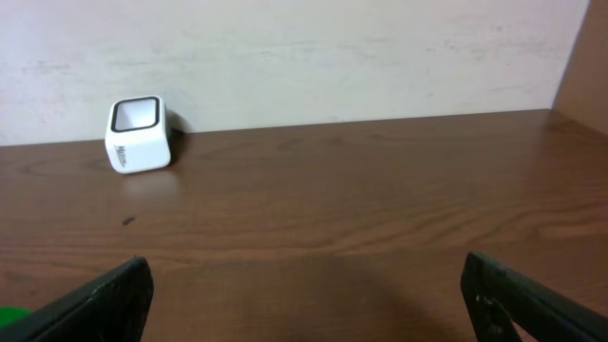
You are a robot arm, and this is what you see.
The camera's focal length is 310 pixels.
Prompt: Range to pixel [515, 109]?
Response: 0.617m

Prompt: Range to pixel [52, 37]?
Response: 0.509m

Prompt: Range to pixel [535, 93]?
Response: 0.601m

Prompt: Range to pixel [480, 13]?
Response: 0.520m

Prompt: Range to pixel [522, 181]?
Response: 0.407m

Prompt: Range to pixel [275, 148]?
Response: 0.529m

